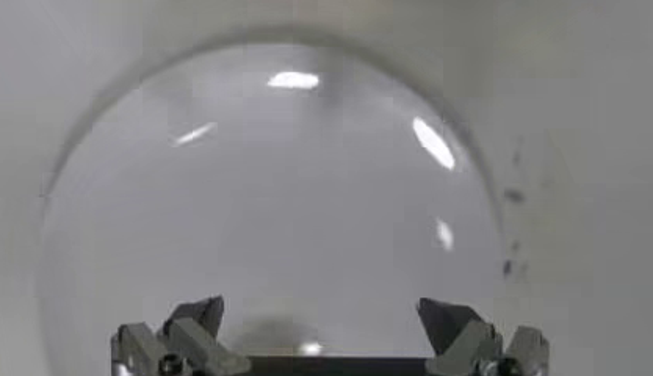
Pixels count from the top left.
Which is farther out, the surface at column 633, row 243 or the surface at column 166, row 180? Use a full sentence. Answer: Seen from the camera, of the surface at column 633, row 243 and the surface at column 166, row 180 the further one is the surface at column 633, row 243.
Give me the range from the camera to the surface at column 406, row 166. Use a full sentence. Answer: The surface at column 406, row 166 appears at a camera distance of 38.1 cm.
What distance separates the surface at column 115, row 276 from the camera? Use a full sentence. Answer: The image puts the surface at column 115, row 276 at a depth of 34.4 cm.
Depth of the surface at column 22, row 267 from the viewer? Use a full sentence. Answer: The surface at column 22, row 267 sits 33.8 cm from the camera.
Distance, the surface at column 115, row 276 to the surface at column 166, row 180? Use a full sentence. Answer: As the crow flies, the surface at column 115, row 276 to the surface at column 166, row 180 is 7.4 cm.
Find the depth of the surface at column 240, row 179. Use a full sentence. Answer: The distance from the camera to the surface at column 240, row 179 is 36.4 cm.
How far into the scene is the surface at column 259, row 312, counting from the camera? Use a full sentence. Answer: From where the picture was taken, the surface at column 259, row 312 is about 36.5 cm away.
